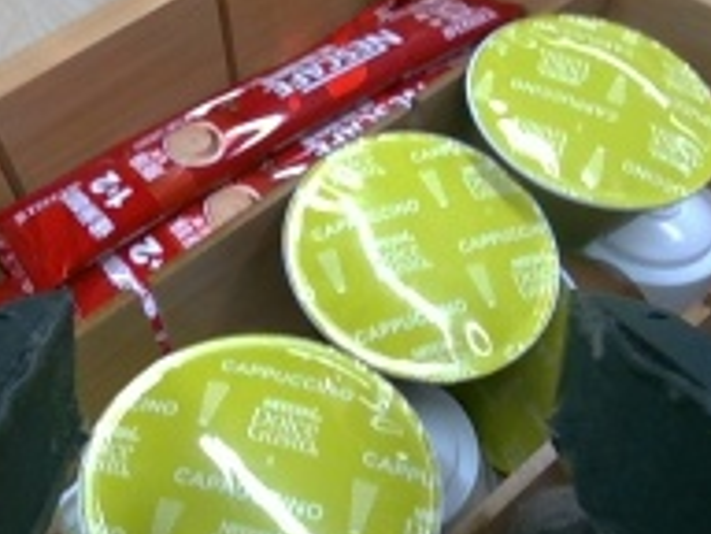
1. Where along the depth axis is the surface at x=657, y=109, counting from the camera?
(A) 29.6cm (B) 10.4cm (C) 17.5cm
(C)
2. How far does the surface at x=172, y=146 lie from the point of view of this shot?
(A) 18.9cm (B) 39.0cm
(A)
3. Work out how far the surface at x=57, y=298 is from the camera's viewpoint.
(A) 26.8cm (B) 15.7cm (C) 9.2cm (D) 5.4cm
(C)
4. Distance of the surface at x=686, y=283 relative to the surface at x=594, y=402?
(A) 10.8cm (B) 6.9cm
(A)
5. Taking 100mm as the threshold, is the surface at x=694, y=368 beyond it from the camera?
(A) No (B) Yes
(A)
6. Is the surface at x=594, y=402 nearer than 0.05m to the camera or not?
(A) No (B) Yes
(A)
